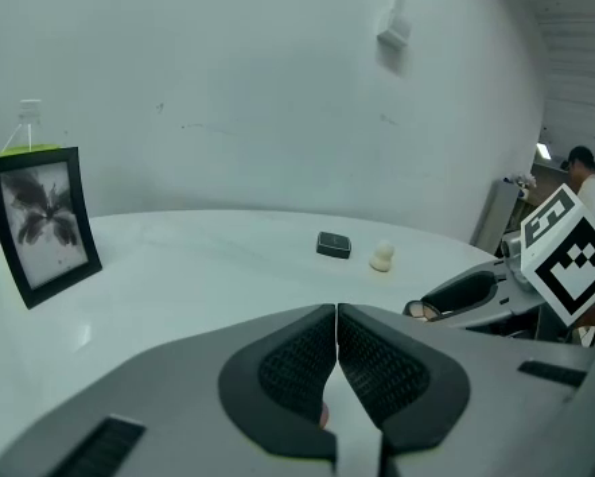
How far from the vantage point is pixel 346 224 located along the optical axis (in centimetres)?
55.6

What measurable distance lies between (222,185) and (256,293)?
0.318 meters

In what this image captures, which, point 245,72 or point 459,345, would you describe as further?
point 245,72

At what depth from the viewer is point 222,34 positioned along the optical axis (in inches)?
12.40

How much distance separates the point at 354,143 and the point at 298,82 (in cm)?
23.0

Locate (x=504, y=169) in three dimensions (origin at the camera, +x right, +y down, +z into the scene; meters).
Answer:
(1.319, -0.406, 0.851)

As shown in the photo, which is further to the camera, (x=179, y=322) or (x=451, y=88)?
(x=451, y=88)

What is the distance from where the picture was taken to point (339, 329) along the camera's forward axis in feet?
0.342

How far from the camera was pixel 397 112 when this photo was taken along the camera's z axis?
509 mm

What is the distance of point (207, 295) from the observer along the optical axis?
0.828 ft

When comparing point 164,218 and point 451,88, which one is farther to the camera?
point 451,88

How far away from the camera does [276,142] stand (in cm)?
47.0

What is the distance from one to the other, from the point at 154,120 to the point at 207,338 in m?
0.504

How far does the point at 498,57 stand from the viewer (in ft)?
1.527

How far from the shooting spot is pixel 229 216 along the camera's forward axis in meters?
0.469

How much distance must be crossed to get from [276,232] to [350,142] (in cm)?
33.2

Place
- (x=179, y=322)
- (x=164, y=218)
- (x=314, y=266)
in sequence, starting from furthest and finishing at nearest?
(x=164, y=218)
(x=314, y=266)
(x=179, y=322)

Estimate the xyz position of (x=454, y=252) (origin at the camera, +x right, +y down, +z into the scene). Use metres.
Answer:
(0.447, 0.056, 0.486)

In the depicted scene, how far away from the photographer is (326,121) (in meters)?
0.475

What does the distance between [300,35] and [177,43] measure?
0.289 meters

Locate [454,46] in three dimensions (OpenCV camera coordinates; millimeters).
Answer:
(576, -726, 418)

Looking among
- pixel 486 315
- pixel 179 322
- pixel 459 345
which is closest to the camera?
pixel 459 345

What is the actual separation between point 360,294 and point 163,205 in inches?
18.86
